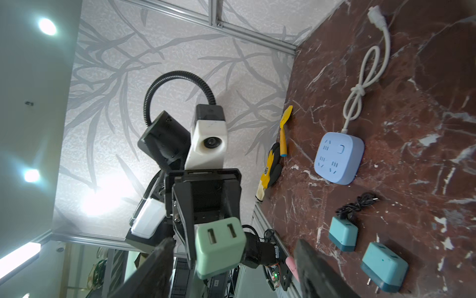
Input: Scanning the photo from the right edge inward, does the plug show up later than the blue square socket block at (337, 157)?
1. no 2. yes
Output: 2
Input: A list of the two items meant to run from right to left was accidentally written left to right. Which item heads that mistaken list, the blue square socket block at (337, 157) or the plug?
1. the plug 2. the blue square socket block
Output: 1
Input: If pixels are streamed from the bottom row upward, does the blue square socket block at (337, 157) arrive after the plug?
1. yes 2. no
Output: 1
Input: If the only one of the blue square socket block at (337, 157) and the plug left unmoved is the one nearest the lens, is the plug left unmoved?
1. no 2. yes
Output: 2
